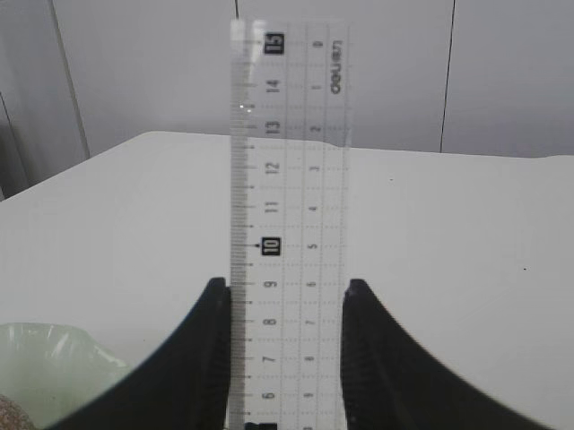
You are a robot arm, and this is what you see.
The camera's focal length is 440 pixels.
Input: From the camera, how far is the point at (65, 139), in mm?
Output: 1195
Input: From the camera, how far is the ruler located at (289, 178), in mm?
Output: 107
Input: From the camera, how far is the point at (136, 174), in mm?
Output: 765
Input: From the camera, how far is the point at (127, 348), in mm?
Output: 383
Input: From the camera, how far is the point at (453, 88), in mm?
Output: 800
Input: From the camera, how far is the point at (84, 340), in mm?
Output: 319
